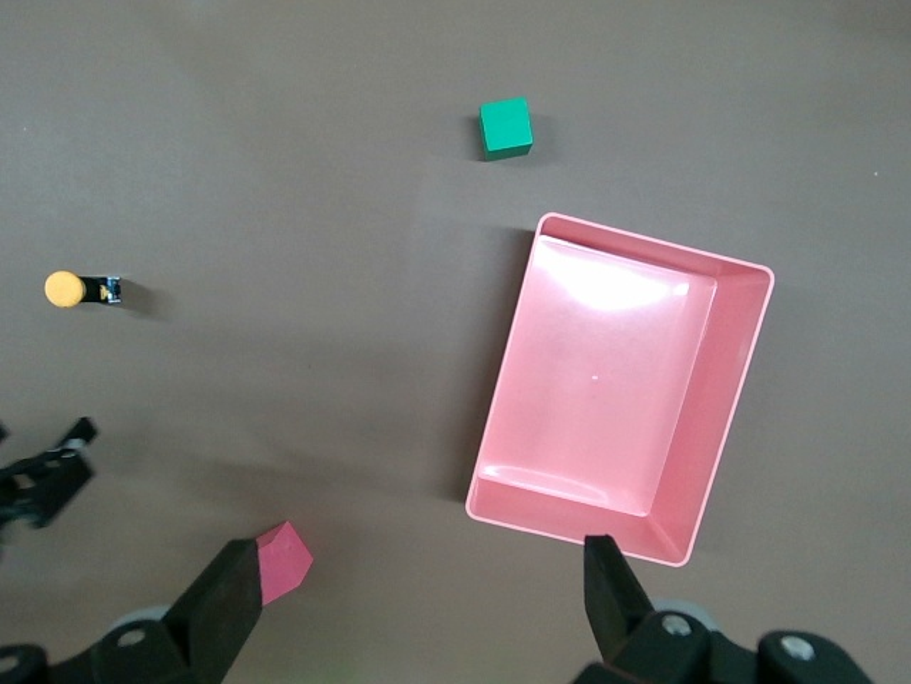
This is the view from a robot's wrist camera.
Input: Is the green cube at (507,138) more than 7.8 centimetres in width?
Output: no
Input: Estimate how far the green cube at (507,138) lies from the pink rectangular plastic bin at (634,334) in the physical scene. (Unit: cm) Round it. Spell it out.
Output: twenty-six centimetres
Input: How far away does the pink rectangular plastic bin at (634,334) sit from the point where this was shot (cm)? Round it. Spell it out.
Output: sixty-four centimetres
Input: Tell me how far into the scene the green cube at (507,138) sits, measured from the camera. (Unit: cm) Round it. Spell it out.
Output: fifty-eight centimetres
